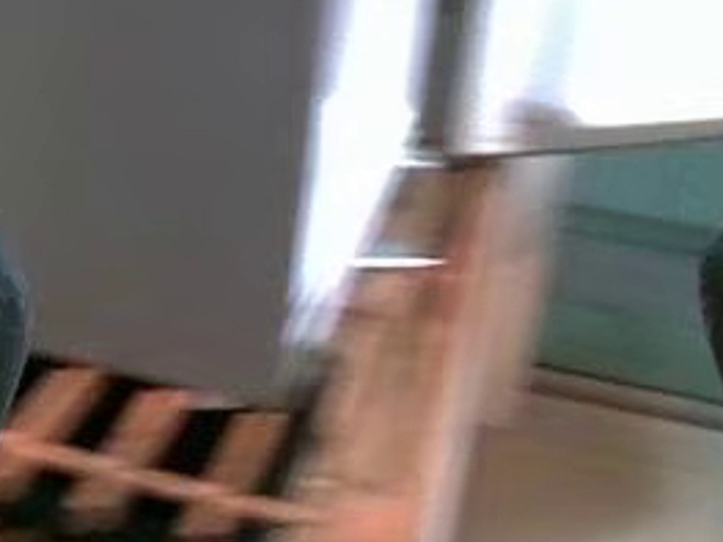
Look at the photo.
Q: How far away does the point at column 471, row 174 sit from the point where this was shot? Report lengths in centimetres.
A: about 90.4 cm
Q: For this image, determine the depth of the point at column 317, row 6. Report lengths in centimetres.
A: about 48.7 cm
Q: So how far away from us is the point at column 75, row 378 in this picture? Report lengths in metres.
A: about 0.577 m
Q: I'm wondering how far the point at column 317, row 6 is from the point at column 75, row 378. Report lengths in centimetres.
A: about 23.3 cm
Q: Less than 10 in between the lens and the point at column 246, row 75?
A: no
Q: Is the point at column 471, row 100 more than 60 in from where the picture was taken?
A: no
